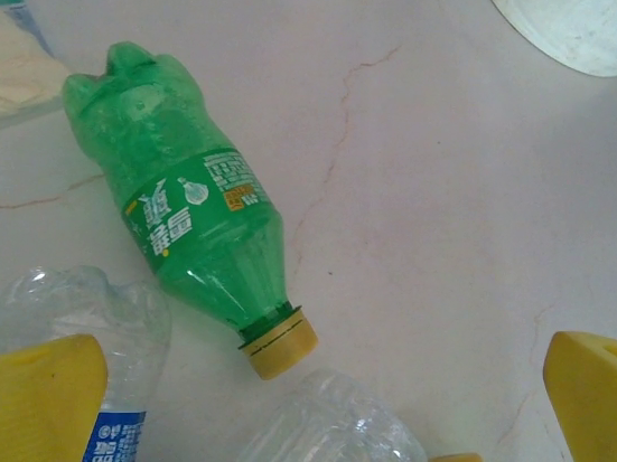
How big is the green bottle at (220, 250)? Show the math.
Physical size ≈ 15.0 cm
Opposite edges: (106, 69), (293, 364)
Size in pixels = √((293 - 106)² + (364 - 69)²) = 349 px
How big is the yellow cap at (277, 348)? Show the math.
Physical size ≈ 3.0 cm
Opposite edges: (252, 366), (312, 326)
Size in pixels = √((312 - 252)² + (366 - 326)²) = 72 px
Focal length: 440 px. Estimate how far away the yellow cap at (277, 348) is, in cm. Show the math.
Distance = focal length · physical size / size in pixels = 440 · 3.0 / 72 = 18.3 cm
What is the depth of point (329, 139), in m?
0.28
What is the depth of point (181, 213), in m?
0.17
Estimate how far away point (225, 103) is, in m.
0.27
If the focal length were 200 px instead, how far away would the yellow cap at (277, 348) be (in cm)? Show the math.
Distance = focal length · physical size / size in pixels = 200 · 3.0 / 72 = 8.3 cm
